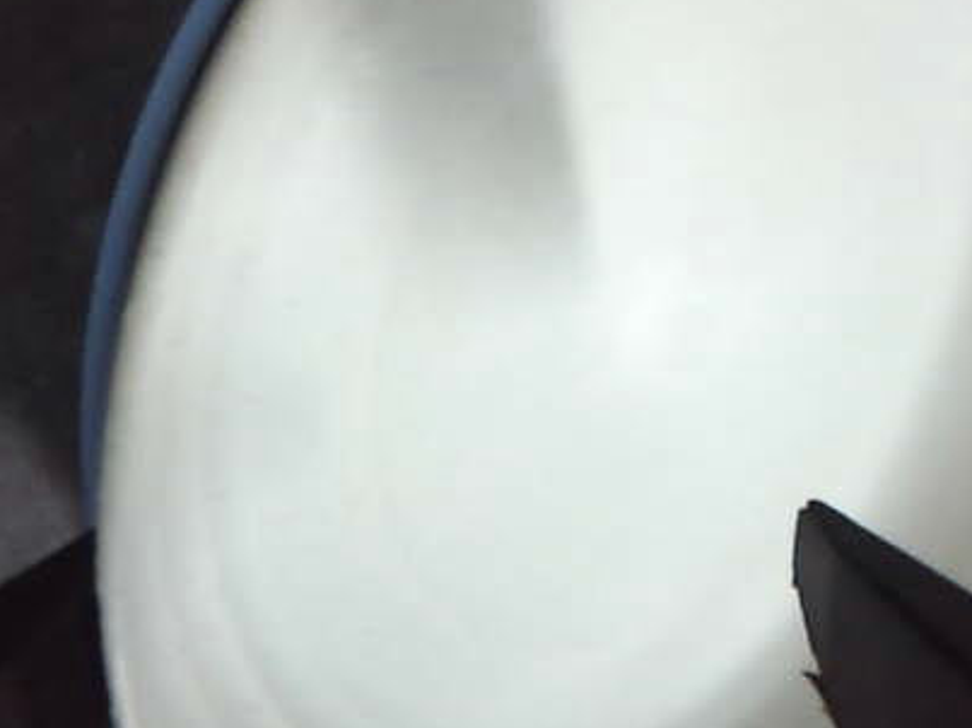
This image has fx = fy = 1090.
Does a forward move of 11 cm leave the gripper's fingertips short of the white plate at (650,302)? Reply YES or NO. NO
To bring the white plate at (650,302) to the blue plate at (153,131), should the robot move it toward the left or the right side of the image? left
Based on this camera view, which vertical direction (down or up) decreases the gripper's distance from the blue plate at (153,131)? up
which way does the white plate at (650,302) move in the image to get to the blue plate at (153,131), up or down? up
